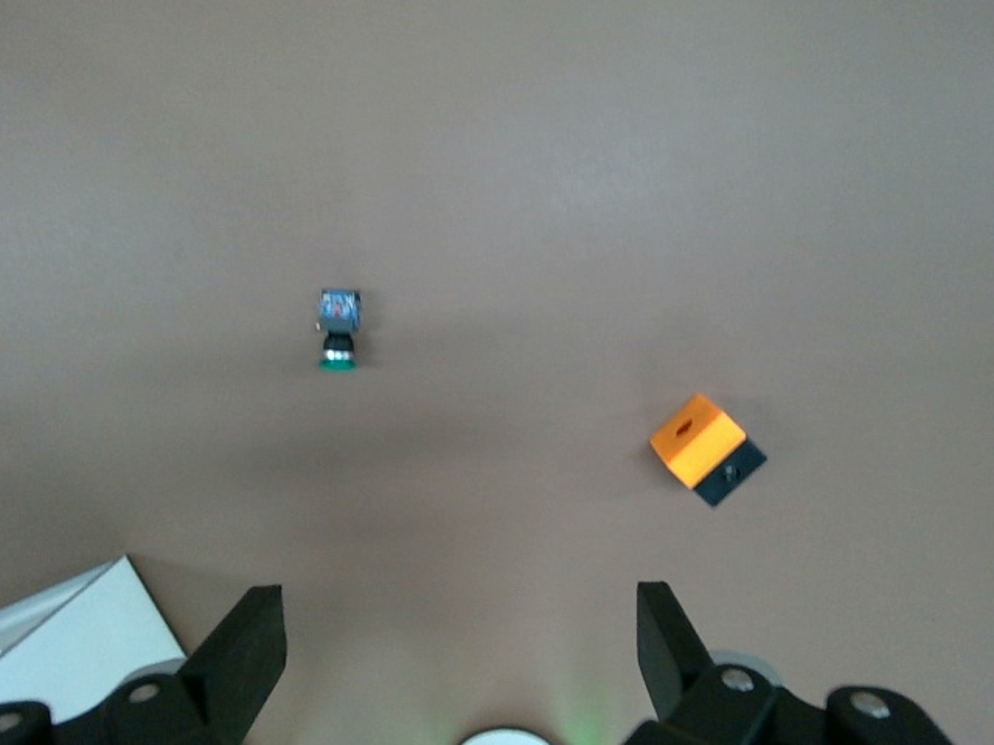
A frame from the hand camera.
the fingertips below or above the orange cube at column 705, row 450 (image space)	below
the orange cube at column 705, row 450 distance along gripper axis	0.38 meters
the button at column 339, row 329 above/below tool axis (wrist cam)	0.05 meters up
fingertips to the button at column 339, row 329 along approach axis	0.42 meters
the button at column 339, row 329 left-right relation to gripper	left
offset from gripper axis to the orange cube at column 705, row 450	0.20 meters right, 0.05 meters down
